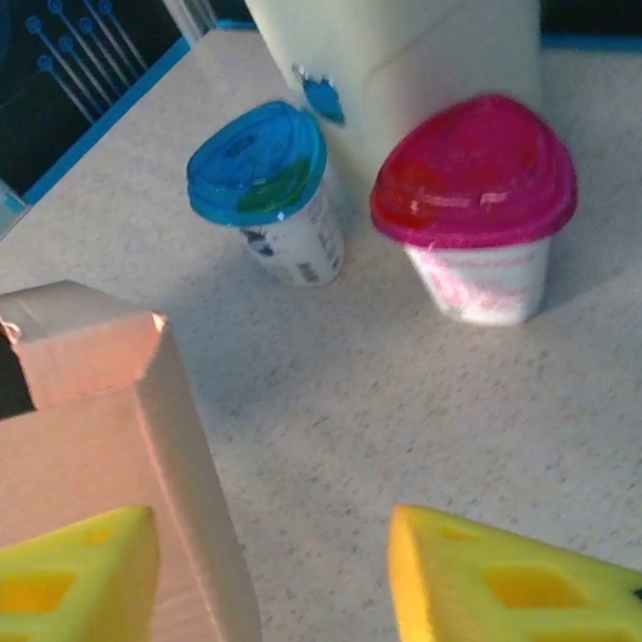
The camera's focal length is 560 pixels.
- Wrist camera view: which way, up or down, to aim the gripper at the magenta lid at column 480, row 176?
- Up.
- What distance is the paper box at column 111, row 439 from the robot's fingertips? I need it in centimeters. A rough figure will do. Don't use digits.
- Five centimetres.
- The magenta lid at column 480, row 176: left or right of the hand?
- Right.
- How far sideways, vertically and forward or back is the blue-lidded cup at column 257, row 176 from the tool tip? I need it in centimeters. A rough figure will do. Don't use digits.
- Left by one centimetre, up by zero centimetres, forward by twenty-nine centimetres.
